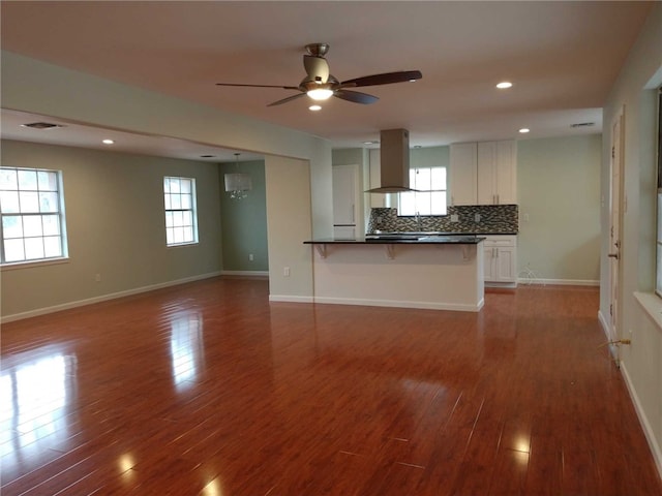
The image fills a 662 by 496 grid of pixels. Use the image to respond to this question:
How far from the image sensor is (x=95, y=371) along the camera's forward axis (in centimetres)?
409

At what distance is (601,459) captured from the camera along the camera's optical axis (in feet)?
8.10

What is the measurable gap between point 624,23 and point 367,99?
156cm

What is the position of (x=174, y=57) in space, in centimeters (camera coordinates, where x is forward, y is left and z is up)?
(326, 105, 128)

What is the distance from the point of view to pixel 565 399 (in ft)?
10.6

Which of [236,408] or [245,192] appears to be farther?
[245,192]

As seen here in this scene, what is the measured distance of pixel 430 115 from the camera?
540cm

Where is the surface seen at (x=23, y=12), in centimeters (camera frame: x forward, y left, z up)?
(250, 159, 121)

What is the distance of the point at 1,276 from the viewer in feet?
20.4

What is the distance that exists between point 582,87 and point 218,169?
7400 mm

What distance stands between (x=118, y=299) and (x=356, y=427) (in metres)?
5.97

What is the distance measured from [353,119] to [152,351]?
3.31m

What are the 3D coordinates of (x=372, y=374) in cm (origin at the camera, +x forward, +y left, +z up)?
(380, -33, -99)

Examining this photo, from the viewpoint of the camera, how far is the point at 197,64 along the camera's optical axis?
3424mm

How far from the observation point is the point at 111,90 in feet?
12.3

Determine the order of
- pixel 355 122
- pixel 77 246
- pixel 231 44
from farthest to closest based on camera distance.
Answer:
pixel 77 246
pixel 355 122
pixel 231 44

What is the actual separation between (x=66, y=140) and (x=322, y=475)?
5.95 m

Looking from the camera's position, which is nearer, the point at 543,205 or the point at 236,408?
the point at 236,408

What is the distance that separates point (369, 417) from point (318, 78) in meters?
2.14

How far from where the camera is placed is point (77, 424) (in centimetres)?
307

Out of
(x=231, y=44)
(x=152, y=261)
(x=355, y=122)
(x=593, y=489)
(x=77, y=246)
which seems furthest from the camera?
(x=152, y=261)

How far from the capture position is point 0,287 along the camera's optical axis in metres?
6.16

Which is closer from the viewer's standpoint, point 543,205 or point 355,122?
point 355,122
